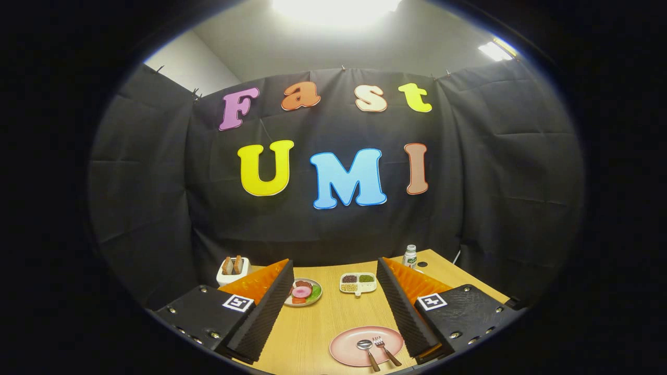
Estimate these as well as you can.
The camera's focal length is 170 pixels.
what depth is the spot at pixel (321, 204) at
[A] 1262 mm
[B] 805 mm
[B] 805 mm
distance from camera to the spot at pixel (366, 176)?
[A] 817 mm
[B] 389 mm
[A] 817 mm
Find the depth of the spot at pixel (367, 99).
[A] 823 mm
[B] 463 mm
[A] 823 mm
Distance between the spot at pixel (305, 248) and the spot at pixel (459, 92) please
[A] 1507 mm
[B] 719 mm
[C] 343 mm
[A] 1507 mm
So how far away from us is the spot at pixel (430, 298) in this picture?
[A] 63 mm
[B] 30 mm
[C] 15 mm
[A] 63 mm
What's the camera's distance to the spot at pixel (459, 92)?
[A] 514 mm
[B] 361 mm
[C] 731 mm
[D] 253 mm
[C] 731 mm
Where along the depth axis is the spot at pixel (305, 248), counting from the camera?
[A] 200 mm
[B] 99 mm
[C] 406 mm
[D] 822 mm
[D] 822 mm
